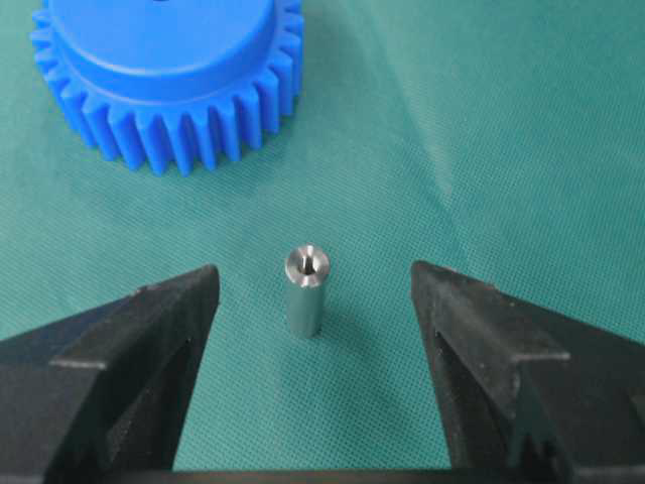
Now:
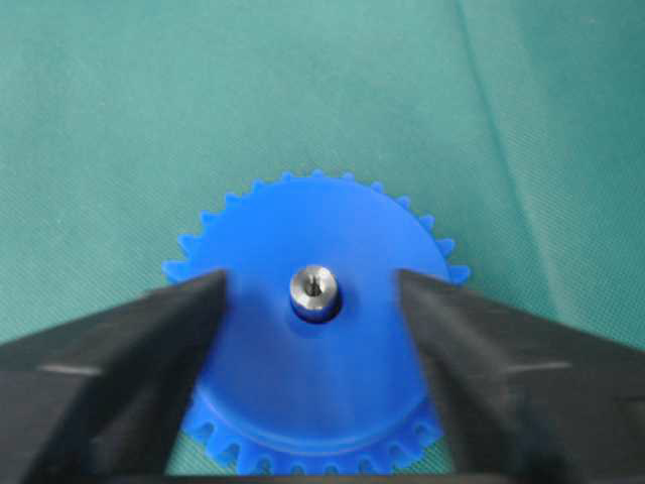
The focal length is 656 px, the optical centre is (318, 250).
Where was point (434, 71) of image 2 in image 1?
out of view
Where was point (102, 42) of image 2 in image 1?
out of view
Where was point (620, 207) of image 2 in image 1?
out of view
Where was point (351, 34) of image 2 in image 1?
out of view
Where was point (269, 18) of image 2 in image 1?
out of view
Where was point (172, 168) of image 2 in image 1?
out of view
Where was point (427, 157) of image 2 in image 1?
out of view
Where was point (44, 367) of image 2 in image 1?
on the gripper
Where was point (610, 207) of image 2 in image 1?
out of view
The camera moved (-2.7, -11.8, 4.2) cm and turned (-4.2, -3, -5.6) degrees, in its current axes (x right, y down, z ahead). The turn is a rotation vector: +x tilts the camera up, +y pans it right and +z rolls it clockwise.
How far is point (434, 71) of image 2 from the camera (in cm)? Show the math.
In image 1: out of view, so can't triangulate
Estimated depth ≈ 22.5 cm
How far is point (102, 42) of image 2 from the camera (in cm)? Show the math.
In image 1: out of view, so can't triangulate
Estimated depth ≈ 22.6 cm
